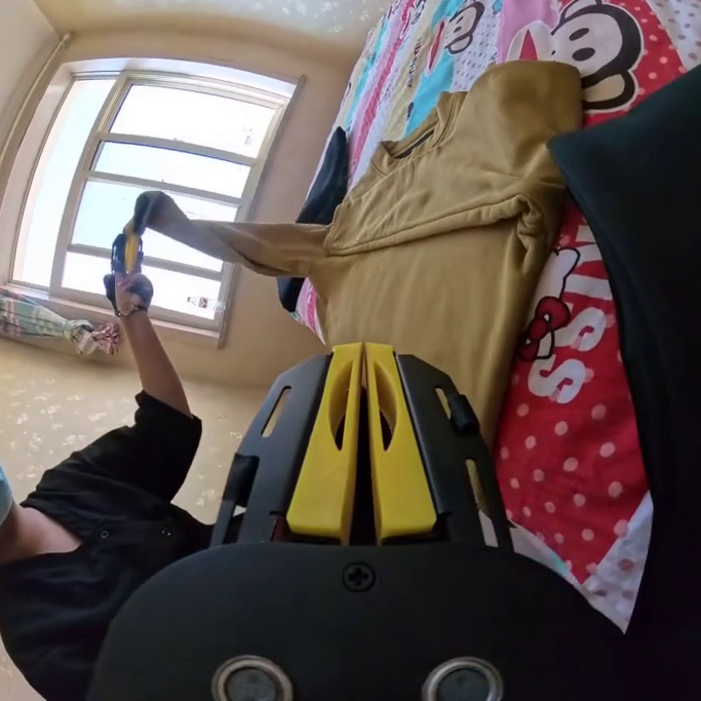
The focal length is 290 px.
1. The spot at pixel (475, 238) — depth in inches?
Looks like 8.7 inches.
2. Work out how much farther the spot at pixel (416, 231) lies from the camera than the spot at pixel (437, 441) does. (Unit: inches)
Approximately 9.0 inches.
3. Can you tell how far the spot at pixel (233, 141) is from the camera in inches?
Close to 66.8 inches.
